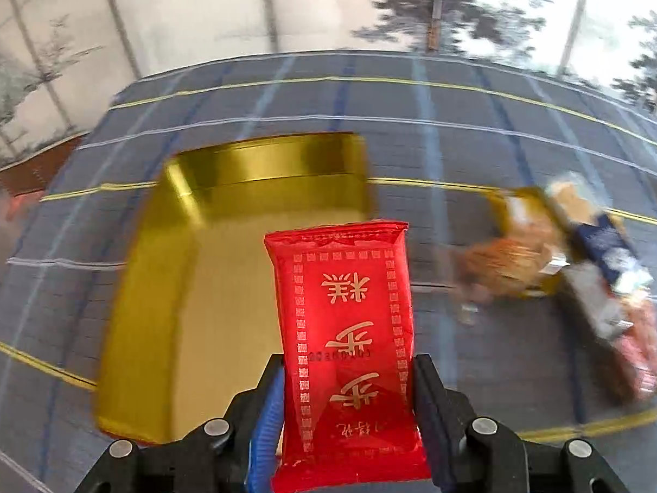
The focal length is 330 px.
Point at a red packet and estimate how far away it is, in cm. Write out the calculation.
Position in the image: (342, 279)
Endpoints: (285, 362), (412, 350)
Apparent size = sqrt((412 - 285)^2 + (362 - 350)^2) = 128 px
Actual size: about 4.5 cm
Depth = focal length * actual size / apparent size = 330 * 4.5 / 128 = 11.6 cm
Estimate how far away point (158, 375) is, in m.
0.203
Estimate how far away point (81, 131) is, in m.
0.989
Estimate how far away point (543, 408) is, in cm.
18.6
